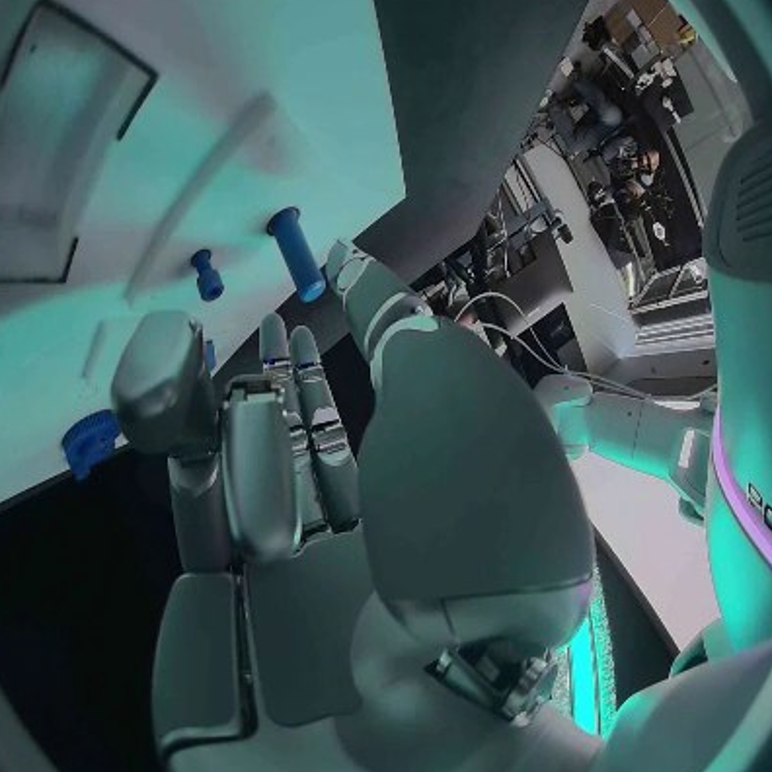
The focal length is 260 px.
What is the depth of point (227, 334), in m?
0.22
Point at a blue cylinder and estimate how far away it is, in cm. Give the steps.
Location: (285, 225)
Edges: (280, 214), (318, 295)
Apparent span = √((318 - 280)² + (295 - 214)²) = 89 px
Physical span ≈ 4.4 cm
Distance = focal length × physical span / apparent span = 260 × 4.4 / 89 = 12.9 cm
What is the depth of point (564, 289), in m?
1.21
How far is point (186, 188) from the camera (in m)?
0.08
